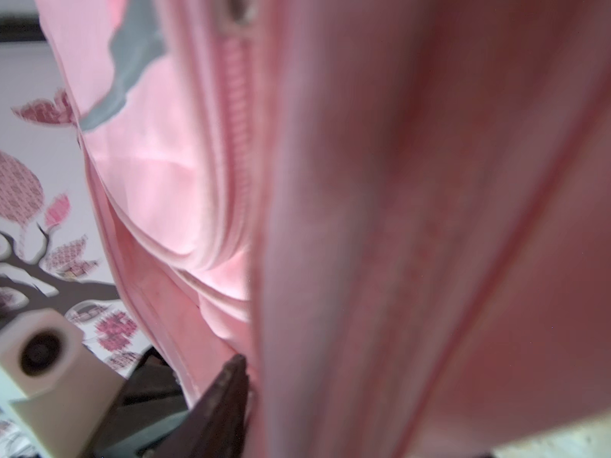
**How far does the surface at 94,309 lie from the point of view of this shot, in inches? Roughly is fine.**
24in

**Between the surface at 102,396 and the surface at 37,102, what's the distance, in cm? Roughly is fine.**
71cm

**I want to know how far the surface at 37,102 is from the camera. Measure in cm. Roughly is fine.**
59cm

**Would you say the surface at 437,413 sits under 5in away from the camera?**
Yes

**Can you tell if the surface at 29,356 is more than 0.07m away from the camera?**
Yes

